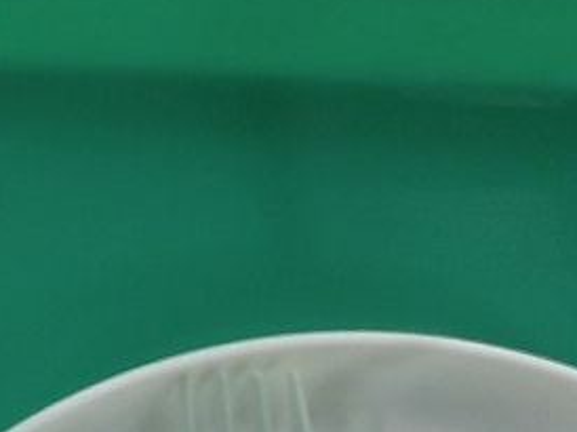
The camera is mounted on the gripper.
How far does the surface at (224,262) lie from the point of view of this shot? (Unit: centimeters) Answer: 16.1 cm.
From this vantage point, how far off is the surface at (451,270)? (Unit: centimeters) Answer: 16.4 cm.
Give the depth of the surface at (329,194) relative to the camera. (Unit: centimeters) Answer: 16.3 cm.
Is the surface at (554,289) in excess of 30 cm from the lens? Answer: No.
